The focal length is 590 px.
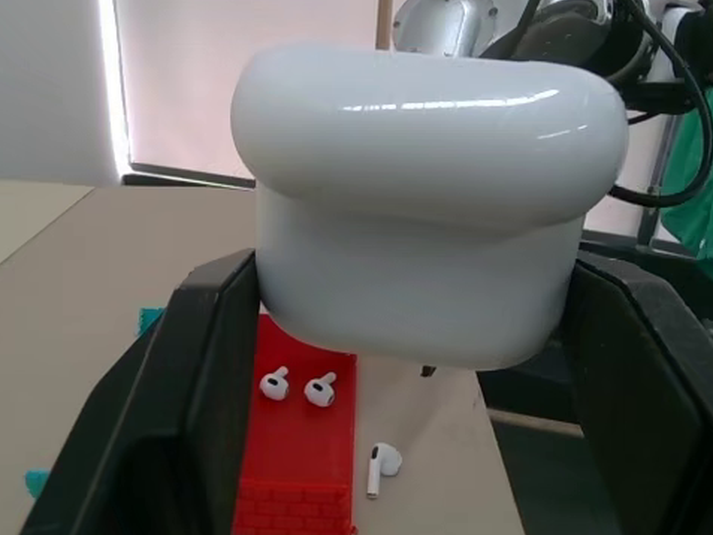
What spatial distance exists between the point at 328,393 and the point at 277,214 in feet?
0.867

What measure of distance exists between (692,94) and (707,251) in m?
0.995

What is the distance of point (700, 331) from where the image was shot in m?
0.072

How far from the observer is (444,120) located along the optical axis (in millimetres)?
72

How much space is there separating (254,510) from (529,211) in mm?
221

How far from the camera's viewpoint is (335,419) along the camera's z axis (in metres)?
0.331

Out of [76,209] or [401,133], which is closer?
[401,133]

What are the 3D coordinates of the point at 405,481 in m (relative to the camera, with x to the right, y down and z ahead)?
(0.024, 0.106, 0.296)

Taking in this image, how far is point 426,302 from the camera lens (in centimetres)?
9.2

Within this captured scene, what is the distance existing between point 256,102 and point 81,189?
2.193ft

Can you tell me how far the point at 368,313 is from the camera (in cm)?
9.3

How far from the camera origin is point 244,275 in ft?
0.304

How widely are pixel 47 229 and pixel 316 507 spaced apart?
1.466 feet

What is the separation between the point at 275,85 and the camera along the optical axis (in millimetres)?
77

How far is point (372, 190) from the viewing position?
0.252 feet

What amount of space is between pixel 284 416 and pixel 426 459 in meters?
0.081

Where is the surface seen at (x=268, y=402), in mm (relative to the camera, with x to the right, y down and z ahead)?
(-51, 78, 342)

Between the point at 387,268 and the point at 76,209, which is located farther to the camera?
the point at 76,209

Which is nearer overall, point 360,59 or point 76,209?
point 360,59

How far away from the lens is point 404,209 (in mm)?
79

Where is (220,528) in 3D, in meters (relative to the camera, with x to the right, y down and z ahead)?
(-0.016, 0.031, 0.072)

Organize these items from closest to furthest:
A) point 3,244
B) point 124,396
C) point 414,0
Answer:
1. point 124,396
2. point 414,0
3. point 3,244

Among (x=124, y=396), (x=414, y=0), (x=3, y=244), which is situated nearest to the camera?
(x=124, y=396)
